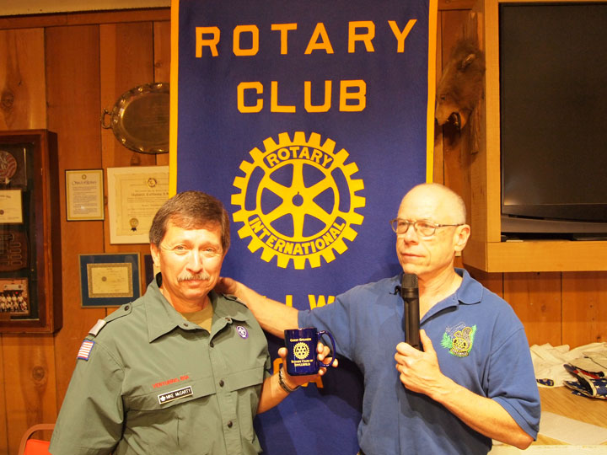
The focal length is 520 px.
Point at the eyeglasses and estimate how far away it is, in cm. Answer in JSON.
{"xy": [417, 227], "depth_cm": 109.9}
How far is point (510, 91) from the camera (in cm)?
140.1
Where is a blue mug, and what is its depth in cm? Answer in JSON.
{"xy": [304, 350], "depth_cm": 107.9}
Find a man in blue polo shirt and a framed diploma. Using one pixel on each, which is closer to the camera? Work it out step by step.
Man in blue polo shirt: at (453, 343), depth ≈ 106.9 cm
Framed diploma: at (135, 201), depth ≈ 162.1 cm
Comparison: 106.9 < 162.1
Closer to the camera: man in blue polo shirt
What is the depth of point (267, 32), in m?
1.35
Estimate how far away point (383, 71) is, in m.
1.34
